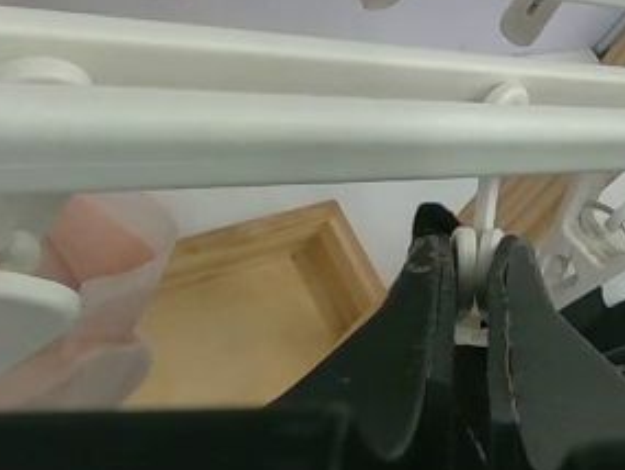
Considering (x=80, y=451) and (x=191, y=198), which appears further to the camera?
(x=191, y=198)

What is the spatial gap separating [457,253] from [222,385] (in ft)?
1.606

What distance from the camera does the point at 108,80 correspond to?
0.347 feet

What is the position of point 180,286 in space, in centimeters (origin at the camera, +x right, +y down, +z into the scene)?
(-8.9, 3.4, 62.9)

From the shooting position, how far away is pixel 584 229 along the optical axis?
19.8 centimetres

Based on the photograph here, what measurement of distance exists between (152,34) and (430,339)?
0.049 m

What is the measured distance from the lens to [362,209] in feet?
2.438

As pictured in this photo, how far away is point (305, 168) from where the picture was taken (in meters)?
0.110

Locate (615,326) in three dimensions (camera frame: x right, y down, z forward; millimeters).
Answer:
(261, 80, 721)

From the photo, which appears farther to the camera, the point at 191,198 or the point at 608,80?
the point at 191,198

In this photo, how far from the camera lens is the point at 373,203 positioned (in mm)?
750

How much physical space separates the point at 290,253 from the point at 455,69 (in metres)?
0.548

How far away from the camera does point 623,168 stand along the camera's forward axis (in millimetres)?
144

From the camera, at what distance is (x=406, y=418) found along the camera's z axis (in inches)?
2.96

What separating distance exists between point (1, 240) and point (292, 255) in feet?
1.845

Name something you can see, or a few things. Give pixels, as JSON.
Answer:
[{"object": "white plastic hanger", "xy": [305, 128]}]

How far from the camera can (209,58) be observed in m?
0.108
